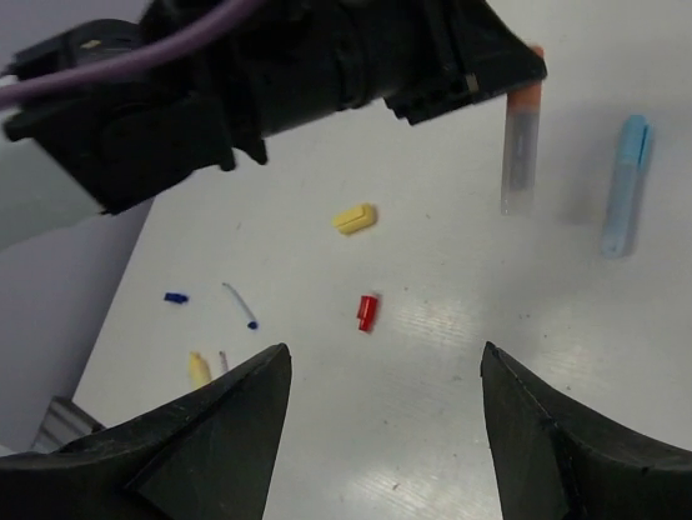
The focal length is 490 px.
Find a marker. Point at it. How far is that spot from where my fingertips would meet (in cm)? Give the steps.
Where the fingertips would meet: at (382, 358), depth ≈ 14.9 cm
Marker: at (633, 150), depth ≈ 38.4 cm
Forward = object depth - fingertip depth = 38.4 - 14.9 = 23.5 cm
Right of the fingertips ≈ 18.9 cm
Down from the fingertips ≈ -13.4 cm
Straight-line distance = √(forward² + right² + down²) = √(23.5² + 18.9² + (-13.4)²) = 33.0 cm
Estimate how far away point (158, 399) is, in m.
0.62
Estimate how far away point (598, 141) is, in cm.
41.9
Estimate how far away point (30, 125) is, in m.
0.20
